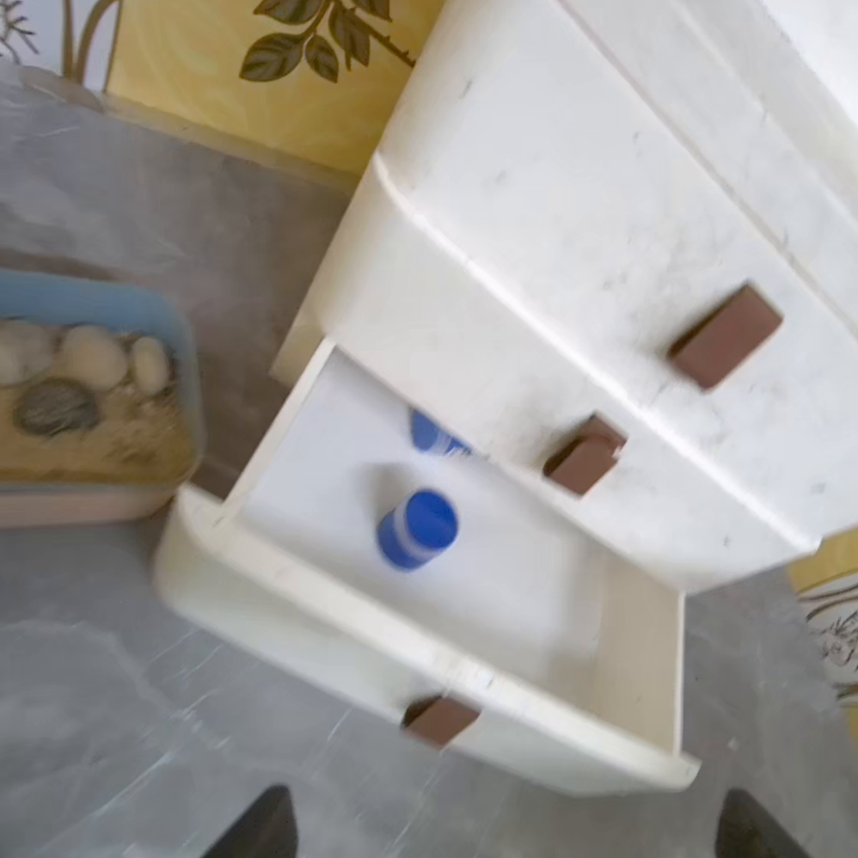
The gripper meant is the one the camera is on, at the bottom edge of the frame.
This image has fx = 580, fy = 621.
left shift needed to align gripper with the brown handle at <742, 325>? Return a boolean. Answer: False
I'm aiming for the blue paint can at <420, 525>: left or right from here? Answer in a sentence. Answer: To bring the tool in line with the blue paint can at <420, 525>, nudge it left.
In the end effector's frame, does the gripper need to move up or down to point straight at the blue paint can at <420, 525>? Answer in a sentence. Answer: In the gripper frame, pointing straight at the blue paint can at <420, 525> requires the gripper to move down.
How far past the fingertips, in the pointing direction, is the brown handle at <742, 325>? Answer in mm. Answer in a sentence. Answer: The along-axis distance from the fingertips to the brown handle at <742, 325> works out to 138mm.
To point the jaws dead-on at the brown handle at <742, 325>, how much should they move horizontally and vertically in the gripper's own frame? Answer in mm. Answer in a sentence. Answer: To center the brown handle at <742, 325> on the tool axis, the gripper moves 84mm to the right and 47mm up.
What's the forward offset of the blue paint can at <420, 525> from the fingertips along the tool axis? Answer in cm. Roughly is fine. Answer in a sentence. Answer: Depth-wise, along the approach, the blue paint can at <420, 525> lies in front of the fingers by 20cm.
